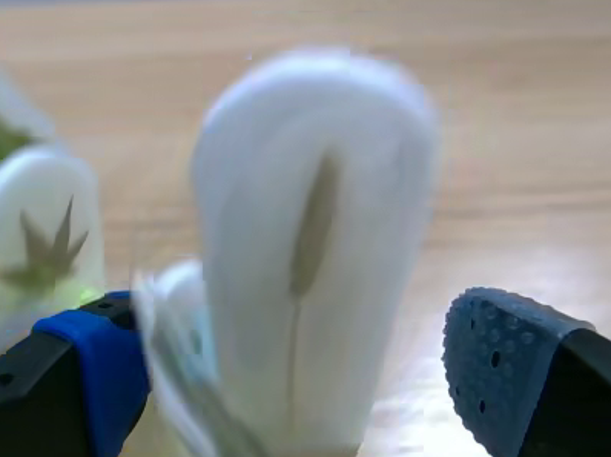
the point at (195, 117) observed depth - 339 millimeters
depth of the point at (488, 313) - 121 millimeters
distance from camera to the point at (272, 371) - 166 millimeters
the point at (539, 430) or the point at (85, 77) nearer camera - the point at (539, 430)
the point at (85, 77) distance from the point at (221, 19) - 100 millimeters
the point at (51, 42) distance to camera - 390 millimeters
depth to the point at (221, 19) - 407 millimeters
